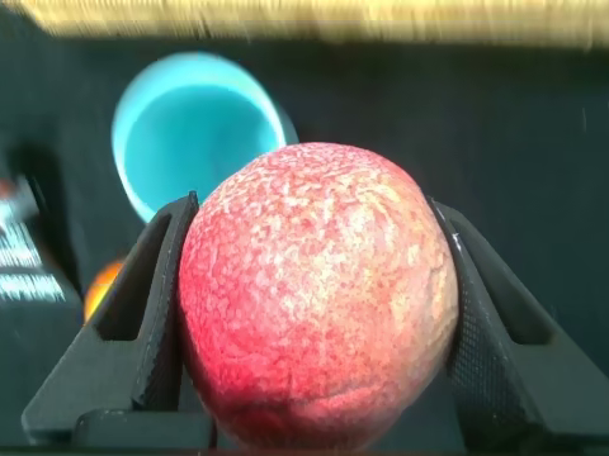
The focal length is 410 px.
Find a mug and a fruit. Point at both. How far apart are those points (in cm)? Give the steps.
Mug: at (198, 120), depth ≈ 24.0 cm
Fruit: at (317, 279), depth ≈ 7.0 cm
Offset across the image ≈ 9.0 cm
Depth offset = 24.0 - 7.0 = 17.0 cm
Total distance = √(offset across the image² + depth offset²) = √(9.0² + 17.0²) = 19.2 cm
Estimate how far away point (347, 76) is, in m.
0.255
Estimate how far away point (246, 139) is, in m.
0.269
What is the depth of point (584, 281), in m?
0.252
